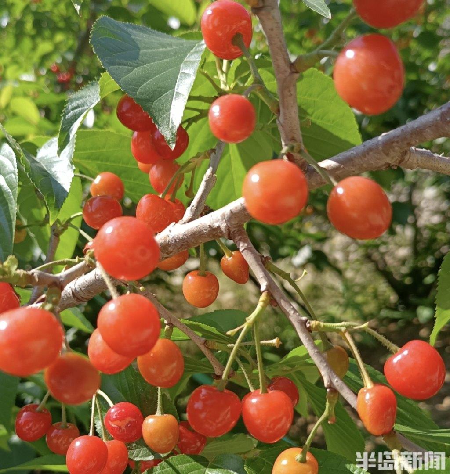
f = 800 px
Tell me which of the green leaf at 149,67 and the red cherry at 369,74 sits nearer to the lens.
The red cherry
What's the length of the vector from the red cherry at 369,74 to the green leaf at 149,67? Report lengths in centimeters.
7.1 cm
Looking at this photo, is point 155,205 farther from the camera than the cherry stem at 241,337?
Yes
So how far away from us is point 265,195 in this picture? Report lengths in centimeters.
16.6 cm
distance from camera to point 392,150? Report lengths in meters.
0.190 m
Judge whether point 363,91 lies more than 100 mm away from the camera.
Yes
